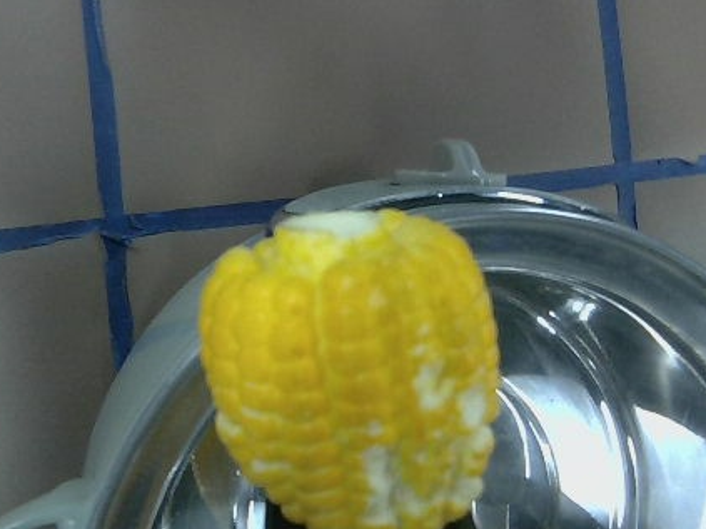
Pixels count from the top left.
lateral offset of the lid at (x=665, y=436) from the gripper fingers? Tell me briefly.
It comes to 11.4 cm to the right.
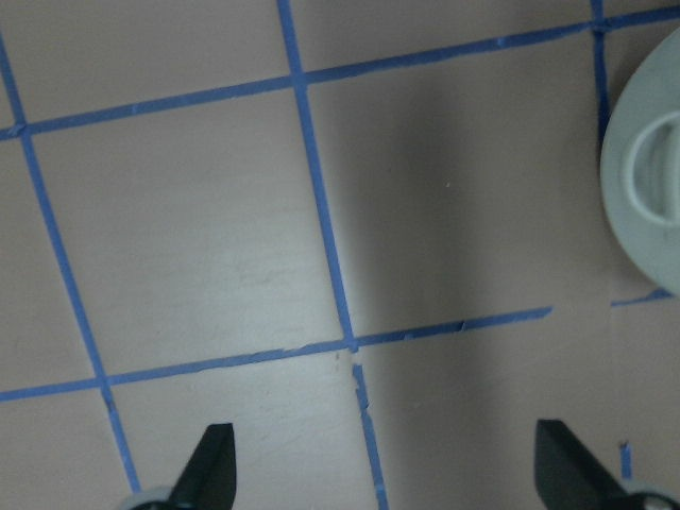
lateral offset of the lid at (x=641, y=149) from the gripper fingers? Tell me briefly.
It comes to 21.5 cm to the right.
